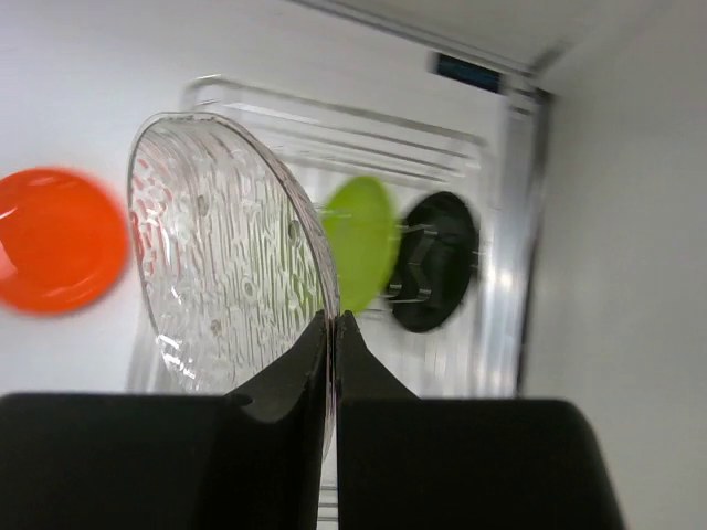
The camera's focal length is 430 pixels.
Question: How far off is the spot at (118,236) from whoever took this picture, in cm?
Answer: about 45.7 cm

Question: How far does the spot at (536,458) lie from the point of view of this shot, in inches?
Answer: about 1.2 in

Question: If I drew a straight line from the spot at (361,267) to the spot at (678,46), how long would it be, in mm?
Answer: about 404 mm

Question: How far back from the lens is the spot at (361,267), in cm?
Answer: about 41.0 cm

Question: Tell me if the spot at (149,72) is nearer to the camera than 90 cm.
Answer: yes

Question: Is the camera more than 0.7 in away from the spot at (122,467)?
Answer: yes

